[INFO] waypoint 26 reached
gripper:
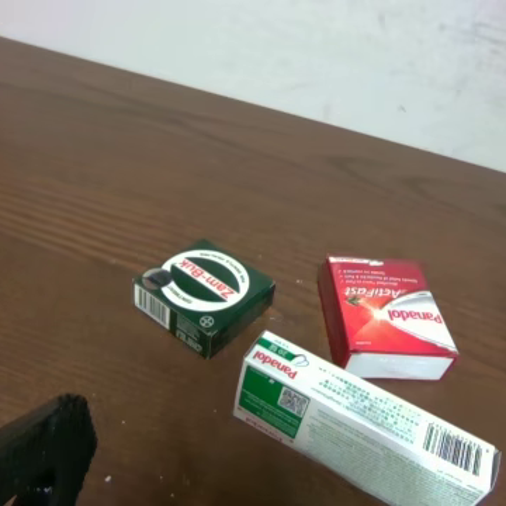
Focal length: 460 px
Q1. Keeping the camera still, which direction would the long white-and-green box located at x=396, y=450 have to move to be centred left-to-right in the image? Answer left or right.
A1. left

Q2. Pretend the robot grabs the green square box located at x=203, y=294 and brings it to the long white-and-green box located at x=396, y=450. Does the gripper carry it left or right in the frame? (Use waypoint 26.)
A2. right

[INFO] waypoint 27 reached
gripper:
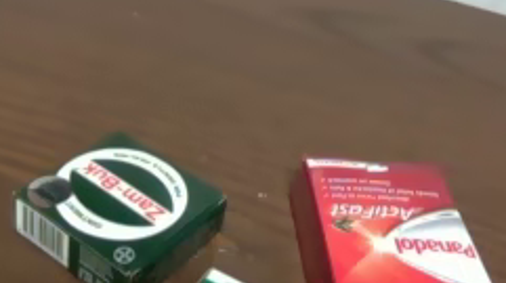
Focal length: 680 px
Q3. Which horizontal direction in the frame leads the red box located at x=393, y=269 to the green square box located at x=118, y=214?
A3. left

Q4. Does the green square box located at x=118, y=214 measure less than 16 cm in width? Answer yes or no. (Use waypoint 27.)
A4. Yes

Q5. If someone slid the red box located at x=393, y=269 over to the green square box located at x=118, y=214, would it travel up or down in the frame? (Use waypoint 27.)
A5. up

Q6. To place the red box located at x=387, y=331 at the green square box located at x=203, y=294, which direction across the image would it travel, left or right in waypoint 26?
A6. left

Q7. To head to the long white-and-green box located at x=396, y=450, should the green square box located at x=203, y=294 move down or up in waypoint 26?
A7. down

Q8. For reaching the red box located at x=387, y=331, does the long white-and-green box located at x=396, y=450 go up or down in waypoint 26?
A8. up

